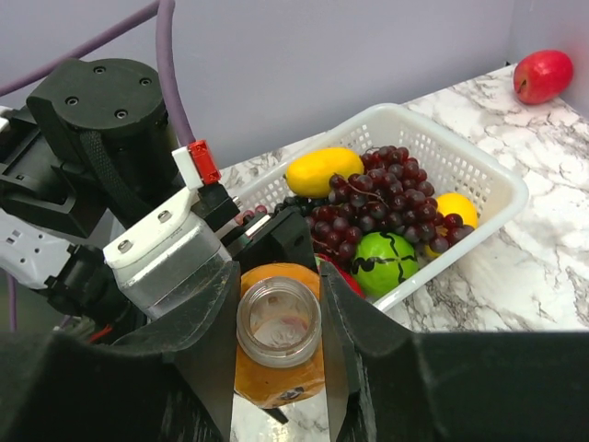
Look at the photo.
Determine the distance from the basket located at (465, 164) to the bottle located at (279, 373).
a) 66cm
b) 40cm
b) 40cm
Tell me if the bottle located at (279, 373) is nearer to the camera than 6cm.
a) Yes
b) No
b) No
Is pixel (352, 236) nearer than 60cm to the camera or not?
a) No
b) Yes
b) Yes
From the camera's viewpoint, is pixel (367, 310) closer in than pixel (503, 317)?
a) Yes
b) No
a) Yes
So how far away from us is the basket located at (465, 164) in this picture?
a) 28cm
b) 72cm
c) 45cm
c) 45cm
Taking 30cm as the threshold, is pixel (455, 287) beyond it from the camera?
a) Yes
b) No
a) Yes
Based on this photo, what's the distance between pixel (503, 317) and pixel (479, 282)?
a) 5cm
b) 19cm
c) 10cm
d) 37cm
a) 5cm
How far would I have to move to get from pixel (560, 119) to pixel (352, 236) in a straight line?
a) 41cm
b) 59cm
a) 41cm
